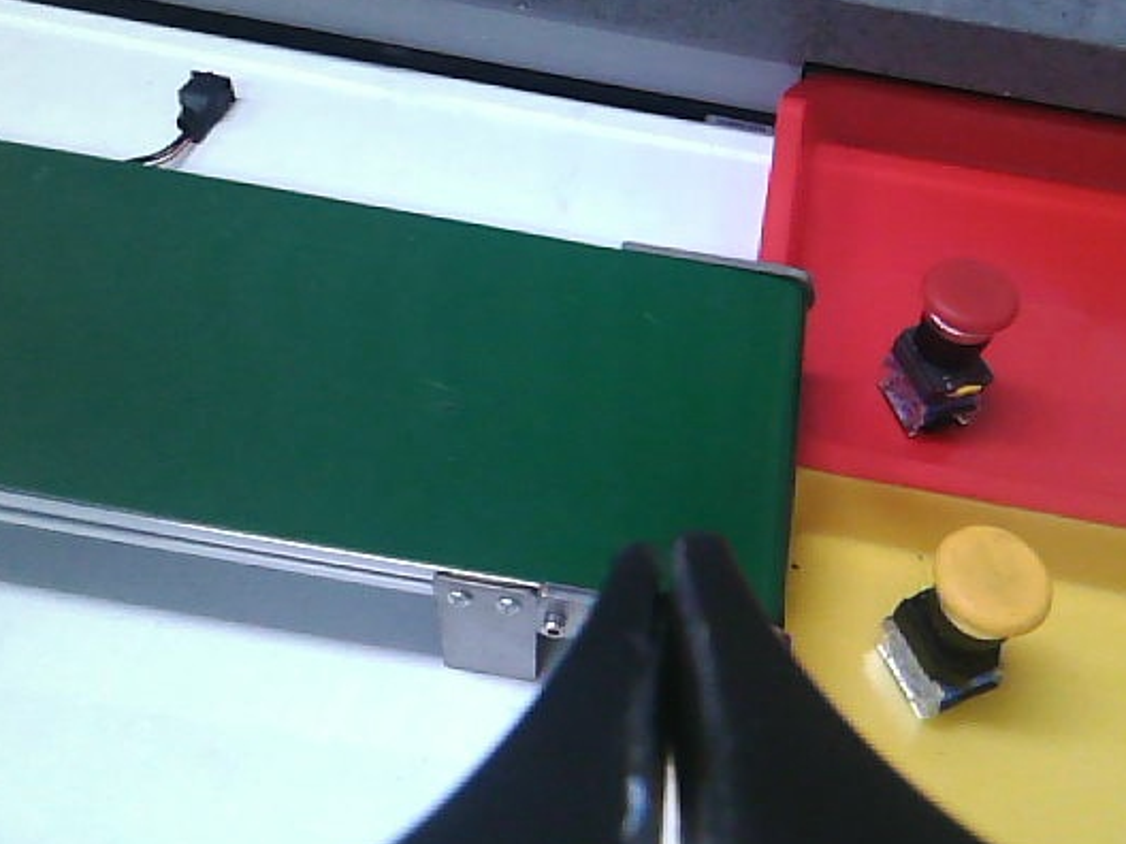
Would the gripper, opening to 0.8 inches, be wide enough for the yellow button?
No
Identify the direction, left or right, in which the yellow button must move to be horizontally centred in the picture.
left
